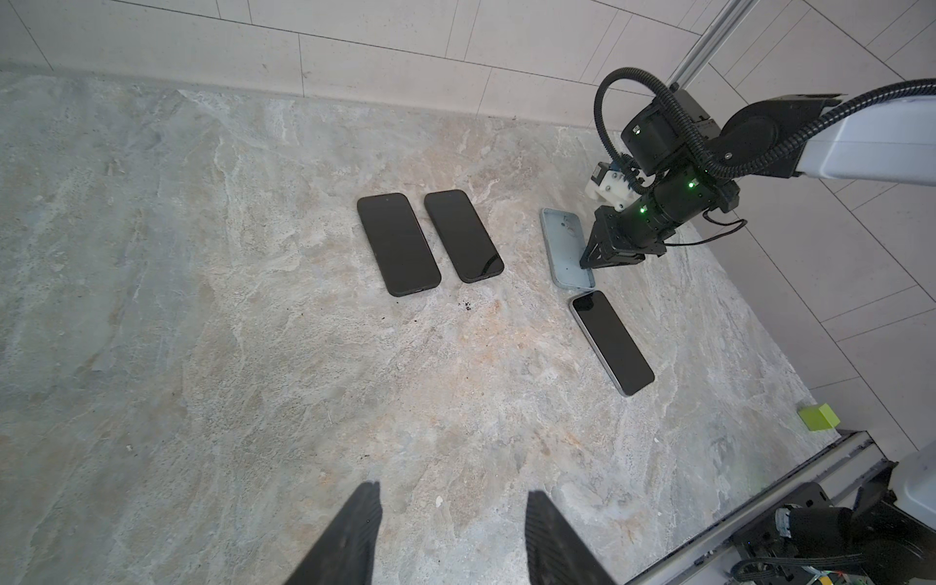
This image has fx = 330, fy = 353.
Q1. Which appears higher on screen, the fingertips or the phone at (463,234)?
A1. The phone at (463,234) is higher in the camera image.

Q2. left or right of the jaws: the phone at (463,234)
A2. For the phone at (463,234), it's right.

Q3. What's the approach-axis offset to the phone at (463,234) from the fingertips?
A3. Approx. 41.5 cm.

